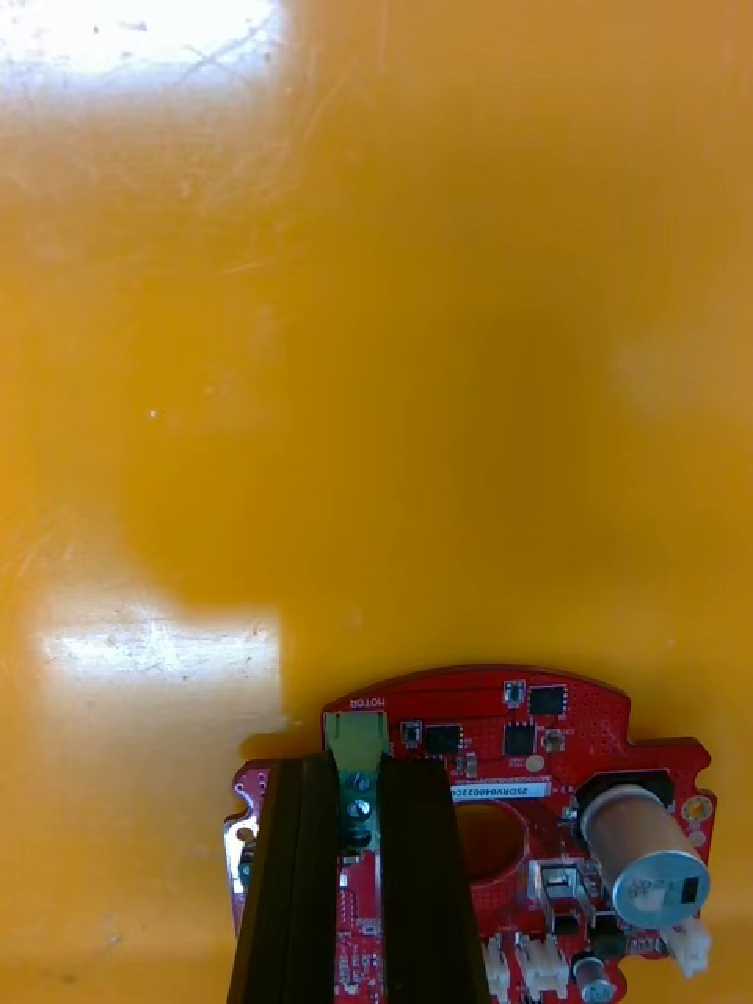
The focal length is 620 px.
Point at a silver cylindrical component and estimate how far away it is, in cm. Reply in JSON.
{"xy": [643, 863], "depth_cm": 10.2}
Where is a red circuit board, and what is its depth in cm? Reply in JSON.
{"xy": [592, 727], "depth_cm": 11.0}
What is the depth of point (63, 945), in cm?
13.3
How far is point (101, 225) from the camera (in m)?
0.075
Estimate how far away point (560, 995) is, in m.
0.115
